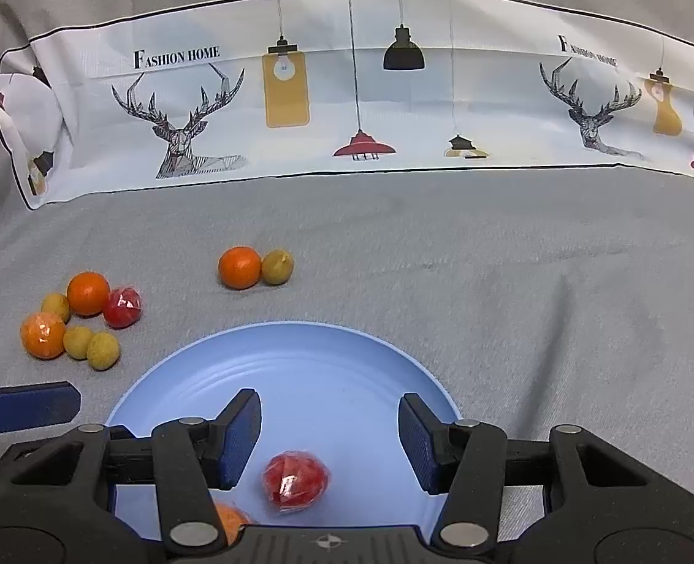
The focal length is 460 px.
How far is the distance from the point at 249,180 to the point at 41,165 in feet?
1.036

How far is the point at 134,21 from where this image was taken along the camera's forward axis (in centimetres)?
54.0

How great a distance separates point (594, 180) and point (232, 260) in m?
0.470

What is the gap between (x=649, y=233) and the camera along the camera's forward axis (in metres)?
0.436

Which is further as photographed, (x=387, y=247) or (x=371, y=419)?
(x=387, y=247)

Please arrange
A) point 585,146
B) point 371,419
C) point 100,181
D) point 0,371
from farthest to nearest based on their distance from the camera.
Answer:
point 585,146
point 100,181
point 0,371
point 371,419

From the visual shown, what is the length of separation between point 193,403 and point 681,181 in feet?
2.383

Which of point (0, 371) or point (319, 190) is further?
point (319, 190)

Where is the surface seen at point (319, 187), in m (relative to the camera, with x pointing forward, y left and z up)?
(0.513, 0.031, 0.107)

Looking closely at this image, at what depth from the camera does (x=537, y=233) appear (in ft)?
1.418

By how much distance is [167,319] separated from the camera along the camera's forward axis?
1.116 feet

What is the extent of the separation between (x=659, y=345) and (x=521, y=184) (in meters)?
0.279

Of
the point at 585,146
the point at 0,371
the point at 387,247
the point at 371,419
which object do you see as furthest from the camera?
the point at 585,146

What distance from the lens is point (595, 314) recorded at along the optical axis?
33.1 cm

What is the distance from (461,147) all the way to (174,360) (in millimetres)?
481

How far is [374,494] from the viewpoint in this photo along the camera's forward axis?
22.0cm

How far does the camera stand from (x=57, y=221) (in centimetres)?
47.3

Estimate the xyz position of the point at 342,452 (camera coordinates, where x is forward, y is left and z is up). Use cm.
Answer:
(24.2, 0.2, -9.4)

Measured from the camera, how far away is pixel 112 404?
0.886 feet

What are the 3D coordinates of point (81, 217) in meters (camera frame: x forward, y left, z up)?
(0.477, 0.314, 0.078)

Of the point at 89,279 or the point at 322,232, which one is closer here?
the point at 89,279

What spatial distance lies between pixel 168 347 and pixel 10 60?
2.022 feet

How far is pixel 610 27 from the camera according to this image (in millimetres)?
554
